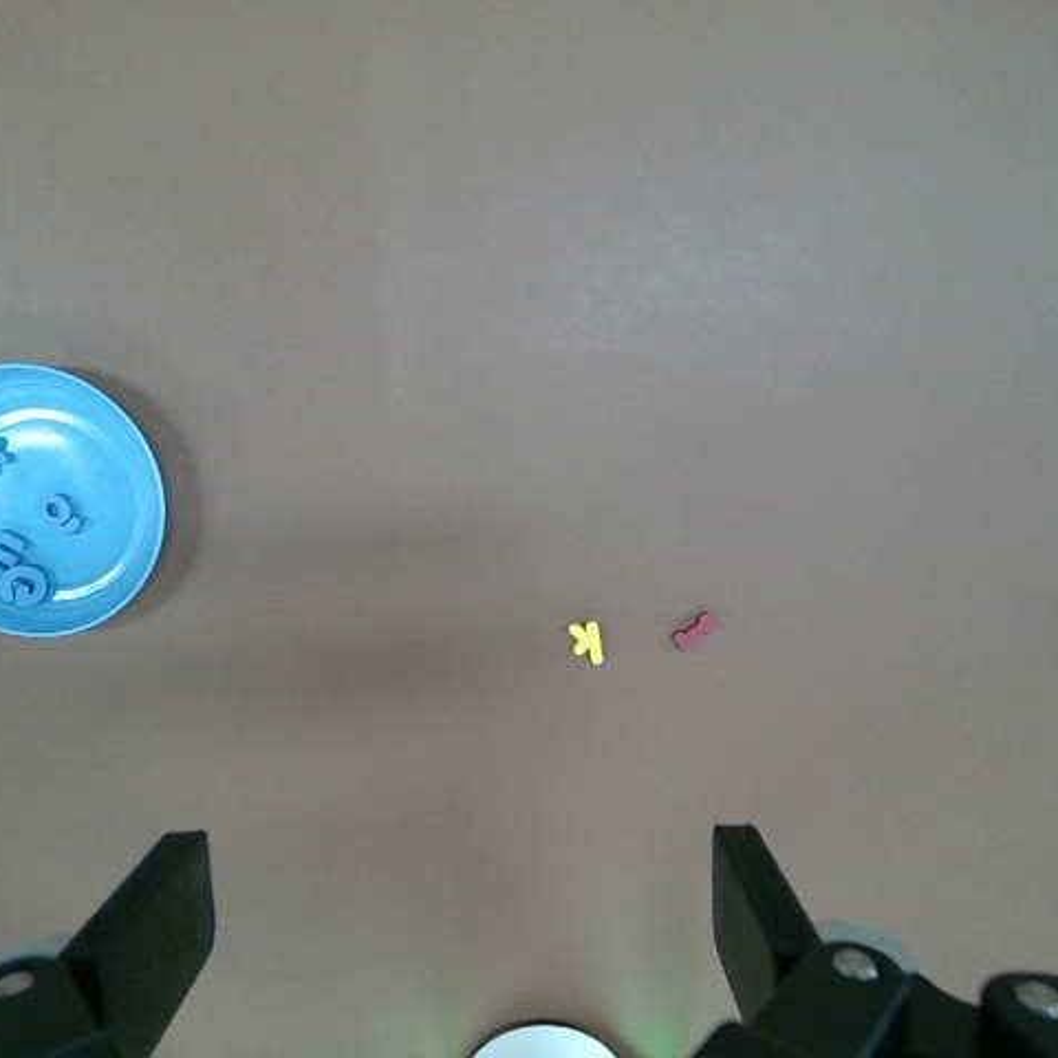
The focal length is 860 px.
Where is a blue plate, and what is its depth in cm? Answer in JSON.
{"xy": [25, 479], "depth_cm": 62.4}
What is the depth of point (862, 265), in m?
0.601
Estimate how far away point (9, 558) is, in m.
0.630
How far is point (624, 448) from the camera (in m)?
0.625
